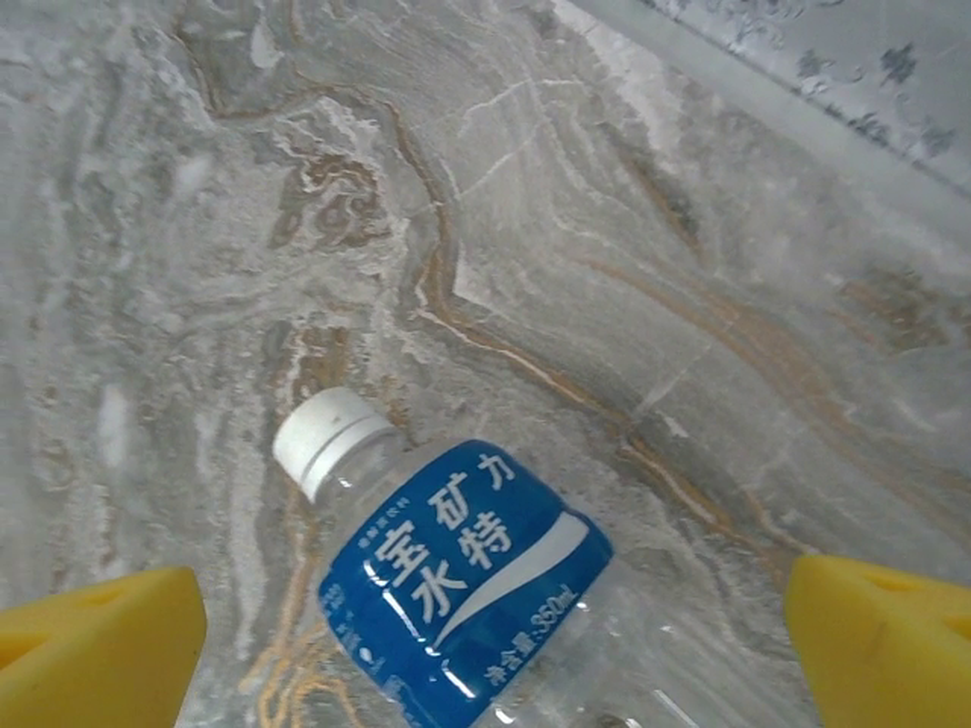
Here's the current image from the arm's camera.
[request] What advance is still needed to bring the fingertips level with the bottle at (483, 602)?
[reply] 22mm more.
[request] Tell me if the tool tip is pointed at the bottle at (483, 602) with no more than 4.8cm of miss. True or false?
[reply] true
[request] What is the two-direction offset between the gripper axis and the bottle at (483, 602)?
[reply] It's 2mm to the left and 27mm down.
